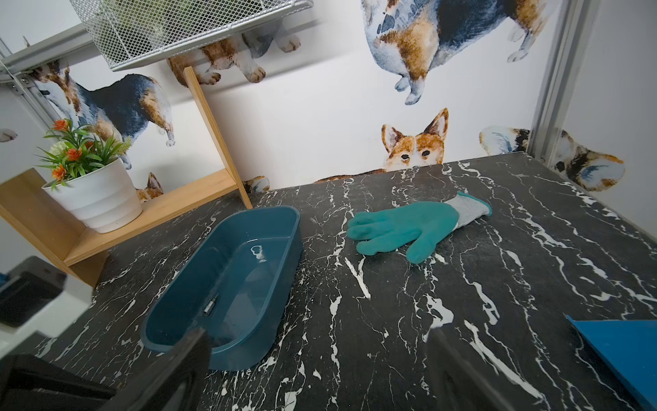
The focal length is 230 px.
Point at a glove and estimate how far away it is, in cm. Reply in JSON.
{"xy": [423, 221], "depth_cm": 37.0}
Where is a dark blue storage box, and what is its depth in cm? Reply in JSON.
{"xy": [240, 269], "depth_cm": 41.0}
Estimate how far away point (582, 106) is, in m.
0.416
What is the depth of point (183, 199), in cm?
55.2
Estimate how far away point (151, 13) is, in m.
0.393
